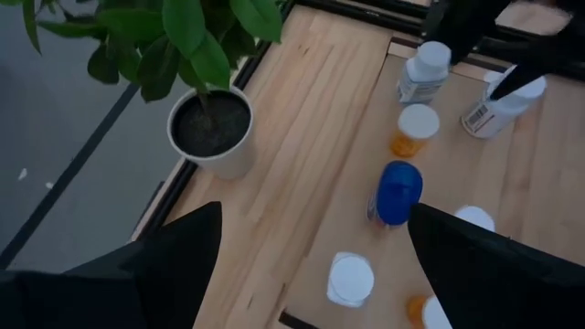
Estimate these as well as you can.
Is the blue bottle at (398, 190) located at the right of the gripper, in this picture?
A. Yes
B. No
A. Yes
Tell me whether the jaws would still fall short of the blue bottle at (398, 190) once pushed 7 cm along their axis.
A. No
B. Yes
B. Yes
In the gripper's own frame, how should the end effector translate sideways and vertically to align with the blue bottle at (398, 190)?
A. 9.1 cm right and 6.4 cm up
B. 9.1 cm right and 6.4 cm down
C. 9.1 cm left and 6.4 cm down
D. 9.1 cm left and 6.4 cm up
B. 9.1 cm right and 6.4 cm down
